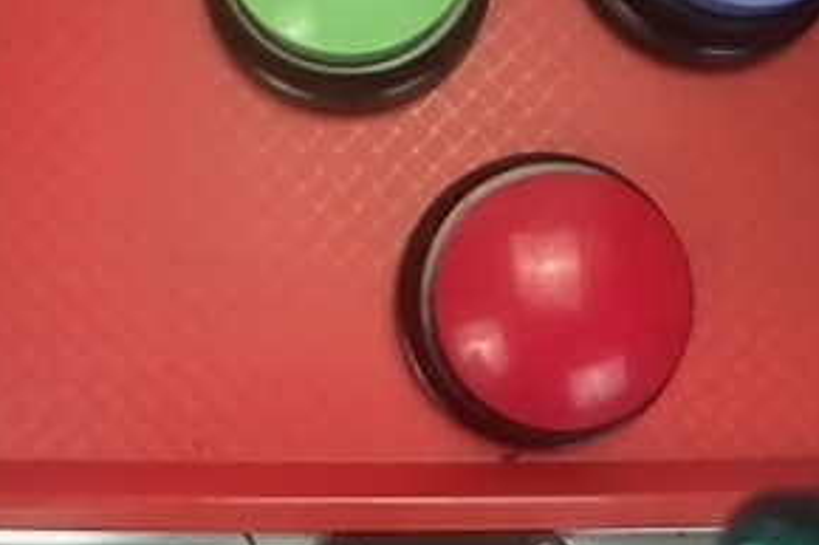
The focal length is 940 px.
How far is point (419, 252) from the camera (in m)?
0.268
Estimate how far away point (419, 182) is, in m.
0.287
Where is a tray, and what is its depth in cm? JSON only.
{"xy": [26, 35], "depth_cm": 28.6}
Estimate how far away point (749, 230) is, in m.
0.289
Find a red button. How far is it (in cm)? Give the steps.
Location: (557, 300)
Endpoints: (433, 392), (661, 216)
Size in the image = sqrt((661 - 433)**2 + (392 - 216)**2) = 288 px
Physical size ~ 8.0 cm
Depth = focal length * physical size / size in the image = 940 * 8.0 / 288 = 26.1 cm
